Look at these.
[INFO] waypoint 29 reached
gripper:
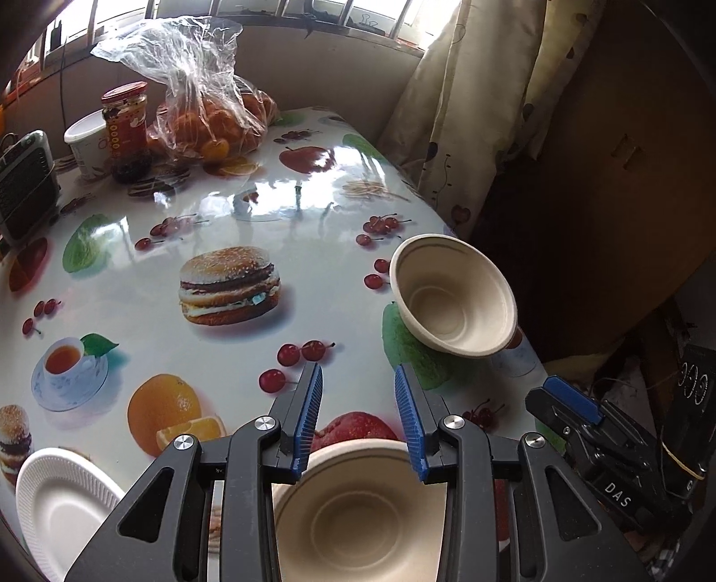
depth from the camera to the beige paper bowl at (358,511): 0.156m.
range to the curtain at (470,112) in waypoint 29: 0.394m.
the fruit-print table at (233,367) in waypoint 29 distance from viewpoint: 0.191m.
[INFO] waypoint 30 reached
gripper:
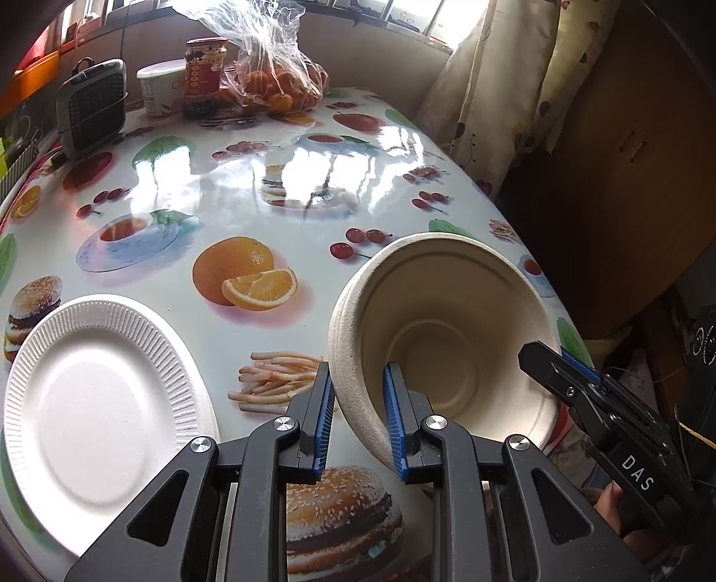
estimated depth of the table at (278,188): 0.255m.
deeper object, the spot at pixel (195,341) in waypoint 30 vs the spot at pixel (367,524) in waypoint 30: The spot at pixel (195,341) in waypoint 30.
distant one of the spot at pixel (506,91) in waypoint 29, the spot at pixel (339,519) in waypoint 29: The spot at pixel (506,91) in waypoint 29.
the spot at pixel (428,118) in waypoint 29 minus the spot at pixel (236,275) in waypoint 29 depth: 0.321m.
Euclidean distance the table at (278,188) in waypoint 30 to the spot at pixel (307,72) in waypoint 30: 0.286m.
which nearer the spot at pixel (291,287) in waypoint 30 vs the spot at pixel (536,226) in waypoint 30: The spot at pixel (291,287) in waypoint 30.
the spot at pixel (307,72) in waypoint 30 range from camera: 0.342m.
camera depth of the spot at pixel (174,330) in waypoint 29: 0.189m.
